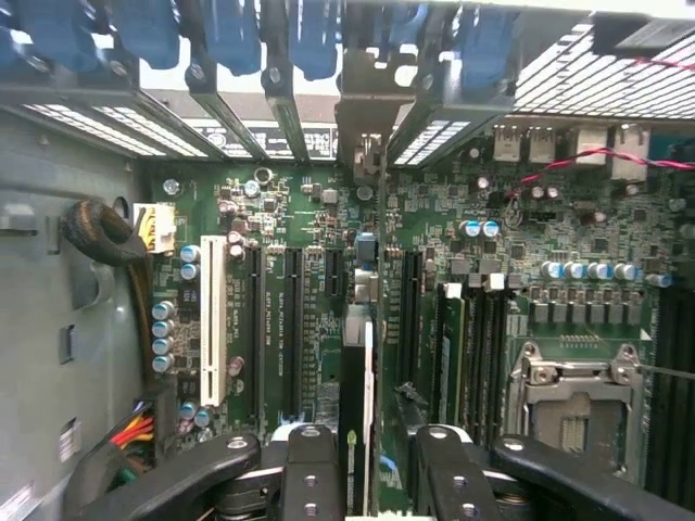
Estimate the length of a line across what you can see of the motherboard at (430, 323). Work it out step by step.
Actual size ~ 27.3 cm
Edge pixels: (153, 346), (658, 305)
Apparent size = sqrt((658 - 153)**2 + (346 - 305)**2) = 507 px
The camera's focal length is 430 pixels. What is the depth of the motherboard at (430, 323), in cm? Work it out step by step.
Depth = focal length * actual size / apparent size = 430 * 27.3 / 507 = 23.2 cm
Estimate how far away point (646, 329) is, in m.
0.235
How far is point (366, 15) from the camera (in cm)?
10.1
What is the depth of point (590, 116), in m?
0.190
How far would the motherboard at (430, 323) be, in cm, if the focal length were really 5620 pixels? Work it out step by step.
Depth = focal length * actual size / apparent size = 5620 * 27.3 / 507 = 302.6 cm
